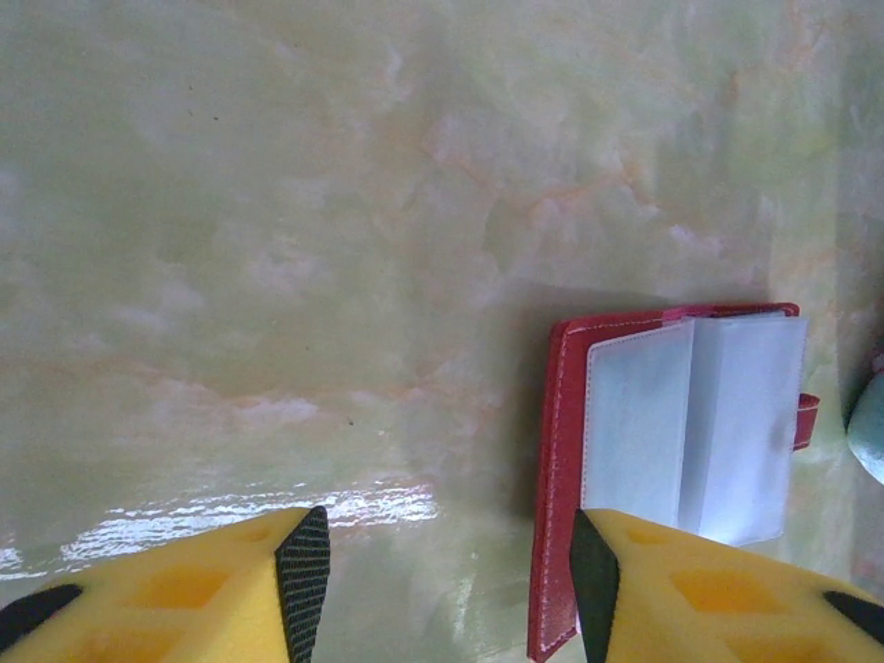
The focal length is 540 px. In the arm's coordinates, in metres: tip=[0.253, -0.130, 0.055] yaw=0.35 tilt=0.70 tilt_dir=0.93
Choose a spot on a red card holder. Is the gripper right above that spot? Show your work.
Red card holder: at (550, 601)
Spot straight below the gripper: (343, 430)
Error right in the picture ≈ 0.058 m
Error up in the picture ≈ -0.060 m
Picture right, in the arm's axes = (cos(yaw), sin(yaw)) = (cos(0.35), sin(0.35)) = (0.939, 0.343)
Picture up, in the arm's axes = (-sin(yaw), cos(yaw)) = (-0.343, 0.939)
Move = error right × picture right + error up × picture up = 0.058 × (0.939, 0.343) + (-0.060) × (-0.343, 0.939) = (0.075, -0.036) m
New position = tip + move = (0.253, -0.130) + (0.075, -0.036) = (0.328, -0.166) m
Distance to move = √(0.075² + (-0.036)²) = 0.083 m
Lined up (within 0.02 m)? 0.083 ≥ 0.02, so no
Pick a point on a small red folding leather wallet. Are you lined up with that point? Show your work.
Small red folding leather wallet: at (685, 330)
Spot straight below the gripper: (343, 430)
Error right in the picture ≈ 0.121 m
Error up in the picture ≈ 0.017 m
Picture right, in the arm's axes = (cos(yaw), sin(yaw)) = (cos(0.35), sin(0.35)) = (0.939, 0.343)
Picture up, in the arm's axes = (-sin(yaw), cos(yaw)) = (-0.343, 0.939)
Move = error right × picture right + error up × picture up = 0.121 × (0.939, 0.343) + 0.017 × (-0.343, 0.939) = (0.108, 0.057) m
New position = tip + move = (0.253, -0.130) + (0.108, 0.057) = (0.361, -0.073) m
Distance to move = √(0.108² + 0.057²) = 0.122 m
Lined up (within 0.02 m)? 0.122 ≥ 0.02, so no
